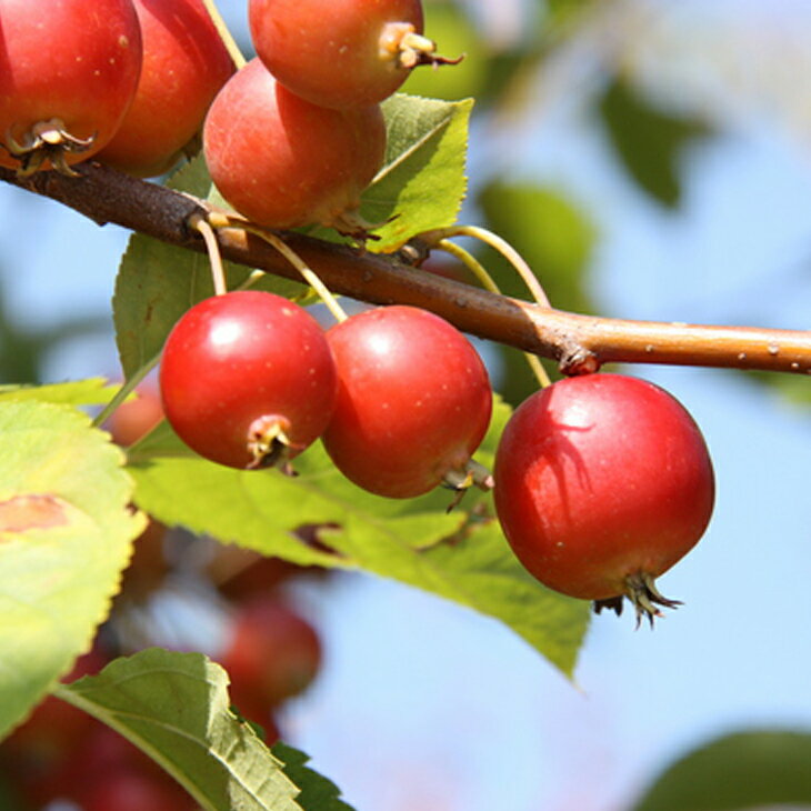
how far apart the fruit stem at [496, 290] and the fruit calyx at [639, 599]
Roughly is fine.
0.04 meters.
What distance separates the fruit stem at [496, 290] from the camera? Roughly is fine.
0.25 meters.
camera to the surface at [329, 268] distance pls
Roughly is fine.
0.24 meters.
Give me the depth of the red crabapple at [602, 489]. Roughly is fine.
0.22 meters.
